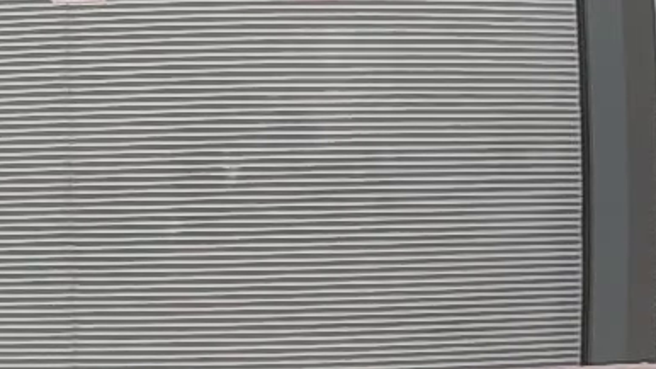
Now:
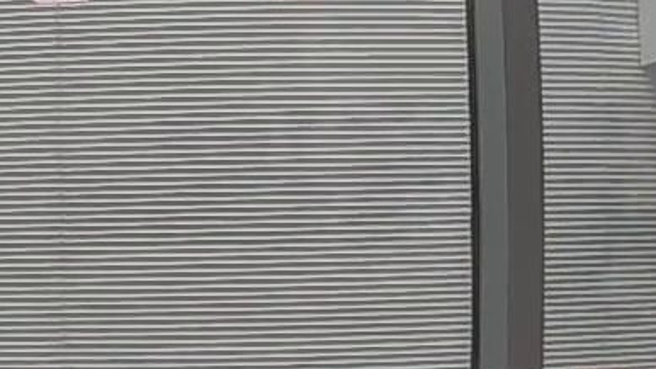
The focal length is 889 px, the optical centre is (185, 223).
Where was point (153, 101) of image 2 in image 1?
[265, 102]
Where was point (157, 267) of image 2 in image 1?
[269, 267]
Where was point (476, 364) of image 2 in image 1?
[575, 358]
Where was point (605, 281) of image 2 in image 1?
out of view
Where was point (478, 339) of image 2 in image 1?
[576, 333]
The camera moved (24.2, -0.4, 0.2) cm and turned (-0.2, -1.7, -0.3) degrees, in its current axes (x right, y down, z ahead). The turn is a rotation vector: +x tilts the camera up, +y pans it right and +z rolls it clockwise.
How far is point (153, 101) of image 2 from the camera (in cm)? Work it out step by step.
In image 1: (265, 102)
Lens distortion: small
With the camera's turn undone = (265, 102) rotated by (0.2, 1.7, 0.3) degrees = (292, 99)
Disparity in x = 292 - 153 = 139 px
Pixels from centre = 292 - 185 = 107 px
Depth = (focal length * move right - pixels from centre * move ahead) / disparity = (889 * 24.2 - 107 * 0.2) / 139 = (21513.8 - 21.4) / 139 = 21492.4 / 139 = 154.6 cm
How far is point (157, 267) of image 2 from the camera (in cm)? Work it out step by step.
In image 1: (269, 267)
Lens distortion: small
With the camera's turn undone = (269, 267) rotated by (0.2, 1.7, 0.3) degrees = (295, 265)
Disparity in x = 295 - 157 = 138 px
Pixels from centre = 295 - 185 = 110 px
Depth = (focal length * move right - pixels from centre * move ahead) / disparity = (889 * 24.2 - 110 * 0.2) / 138 = (21513.8 - 22) / 138 = 21491.8 / 138 = 155.7 cm
